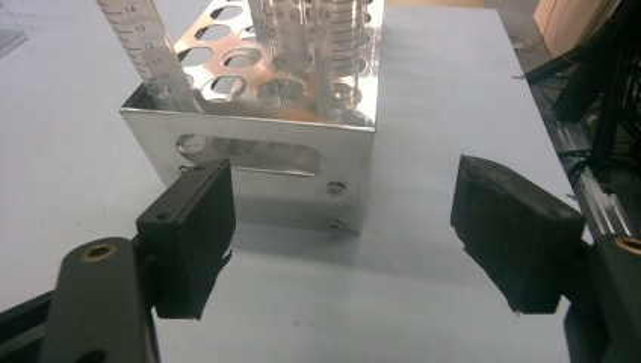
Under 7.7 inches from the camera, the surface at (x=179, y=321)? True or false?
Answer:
true
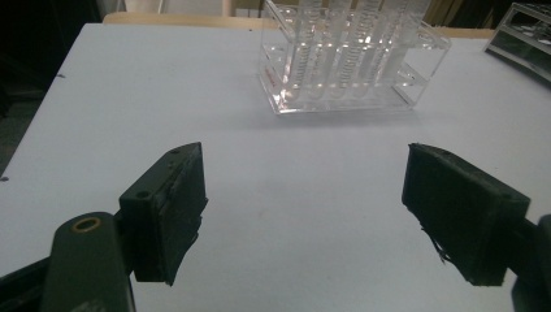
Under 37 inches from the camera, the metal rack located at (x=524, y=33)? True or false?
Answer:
true
